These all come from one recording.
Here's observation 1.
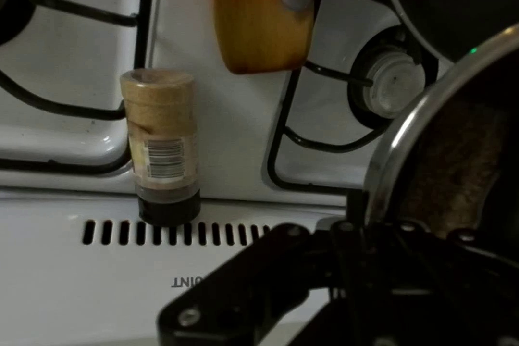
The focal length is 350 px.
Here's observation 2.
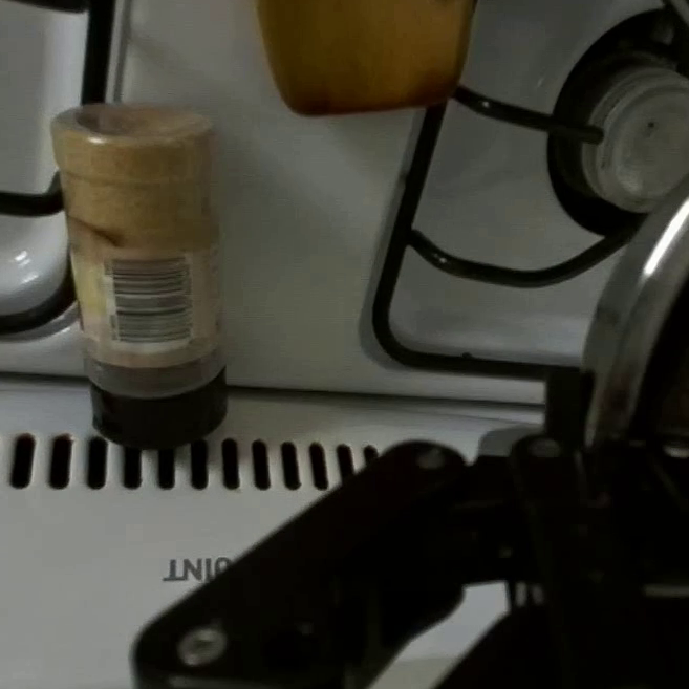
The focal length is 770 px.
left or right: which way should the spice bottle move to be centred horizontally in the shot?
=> Right.
